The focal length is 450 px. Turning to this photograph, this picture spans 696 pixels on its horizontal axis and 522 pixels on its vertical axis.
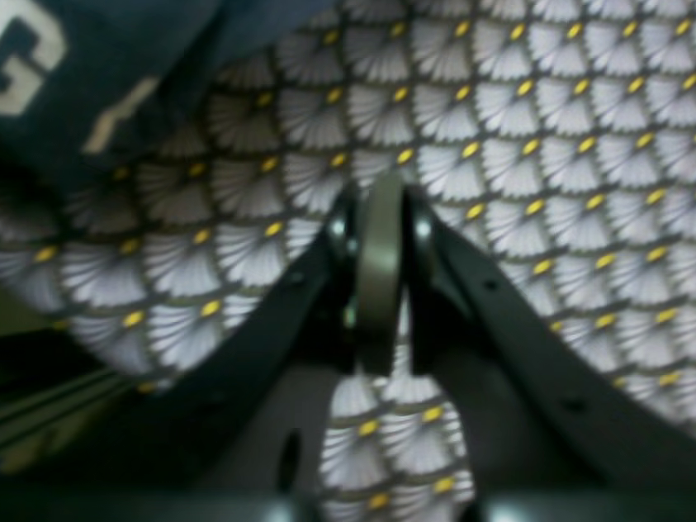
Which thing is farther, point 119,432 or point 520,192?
point 520,192

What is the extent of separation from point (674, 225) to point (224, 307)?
0.203m

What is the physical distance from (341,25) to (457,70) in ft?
0.176

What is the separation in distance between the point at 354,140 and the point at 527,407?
0.494ft

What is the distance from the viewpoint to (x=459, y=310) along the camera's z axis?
0.258 ft

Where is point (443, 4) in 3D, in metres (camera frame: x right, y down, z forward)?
(0.043, -0.114, 0.194)

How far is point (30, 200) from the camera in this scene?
0.184m

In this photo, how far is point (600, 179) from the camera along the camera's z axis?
0.636ft

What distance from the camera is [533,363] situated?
0.061 m

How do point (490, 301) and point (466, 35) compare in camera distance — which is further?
point (466, 35)

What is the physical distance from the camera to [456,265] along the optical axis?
0.279ft

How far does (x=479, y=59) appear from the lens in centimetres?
19.4

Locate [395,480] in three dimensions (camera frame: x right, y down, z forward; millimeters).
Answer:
(20, 88, 183)

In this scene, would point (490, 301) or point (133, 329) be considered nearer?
point (490, 301)

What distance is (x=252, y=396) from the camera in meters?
0.060

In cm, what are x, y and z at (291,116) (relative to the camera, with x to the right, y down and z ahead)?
(-2.3, -6.0, 19.0)

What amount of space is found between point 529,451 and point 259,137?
6.35 inches

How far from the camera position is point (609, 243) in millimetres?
192

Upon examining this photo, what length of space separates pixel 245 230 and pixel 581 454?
0.517ft

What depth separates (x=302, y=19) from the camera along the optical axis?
18.8cm

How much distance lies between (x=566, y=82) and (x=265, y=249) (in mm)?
154
